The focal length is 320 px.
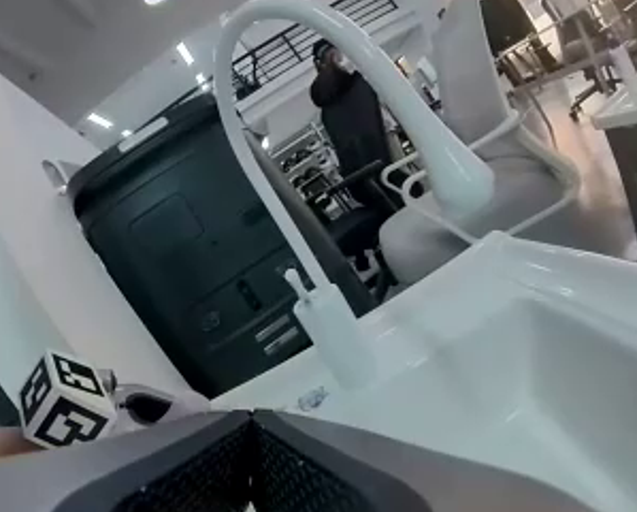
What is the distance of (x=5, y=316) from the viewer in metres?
0.381

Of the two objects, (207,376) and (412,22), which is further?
(412,22)

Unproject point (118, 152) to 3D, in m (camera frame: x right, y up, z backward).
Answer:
(-0.434, 0.231, -0.598)

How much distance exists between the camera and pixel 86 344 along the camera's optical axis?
17.78 inches

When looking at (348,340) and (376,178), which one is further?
(376,178)

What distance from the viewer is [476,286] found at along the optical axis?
1.246 feet

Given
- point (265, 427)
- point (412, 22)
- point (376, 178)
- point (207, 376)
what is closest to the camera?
point (265, 427)

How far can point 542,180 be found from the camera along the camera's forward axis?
66.2cm

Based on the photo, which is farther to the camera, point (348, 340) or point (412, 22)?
point (412, 22)

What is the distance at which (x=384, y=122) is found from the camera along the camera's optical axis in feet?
4.158

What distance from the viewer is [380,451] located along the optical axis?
0.258 ft

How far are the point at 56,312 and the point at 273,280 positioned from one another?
480 millimetres

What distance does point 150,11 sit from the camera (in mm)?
4042

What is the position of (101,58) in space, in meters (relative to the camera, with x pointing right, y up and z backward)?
(-3.520, 3.372, -4.075)

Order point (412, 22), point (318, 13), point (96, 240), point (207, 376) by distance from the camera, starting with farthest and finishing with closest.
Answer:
1. point (412, 22)
2. point (207, 376)
3. point (96, 240)
4. point (318, 13)

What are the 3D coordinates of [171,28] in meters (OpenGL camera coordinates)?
(-2.354, 3.910, -4.381)

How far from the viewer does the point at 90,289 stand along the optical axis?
1.764 ft

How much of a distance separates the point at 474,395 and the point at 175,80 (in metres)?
6.176

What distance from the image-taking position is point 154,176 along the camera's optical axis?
0.684 meters

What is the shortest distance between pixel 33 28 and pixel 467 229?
622.5cm

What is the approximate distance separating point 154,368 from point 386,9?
23.301ft

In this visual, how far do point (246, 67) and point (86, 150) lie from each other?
12.371ft

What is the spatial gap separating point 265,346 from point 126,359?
0.334 meters
